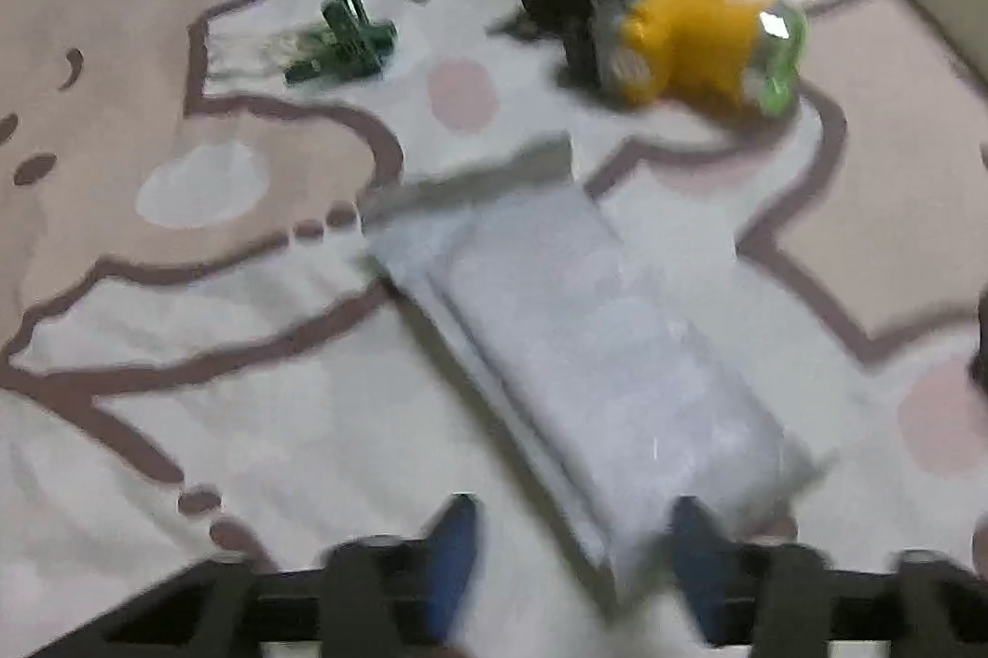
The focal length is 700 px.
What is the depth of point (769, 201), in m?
0.256
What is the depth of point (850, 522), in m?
0.202
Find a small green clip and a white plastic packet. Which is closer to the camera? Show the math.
Small green clip: pixel (343, 39), depth ≈ 27.1 cm
White plastic packet: pixel (596, 342), depth ≈ 20.5 cm
Comparison: 20.5 < 27.1
Closer to the camera: white plastic packet
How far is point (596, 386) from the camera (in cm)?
19.8
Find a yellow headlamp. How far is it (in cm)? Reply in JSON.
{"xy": [696, 34], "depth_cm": 25.8}
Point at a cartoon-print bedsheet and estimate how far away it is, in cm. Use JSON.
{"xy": [109, 228], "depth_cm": 24.2}
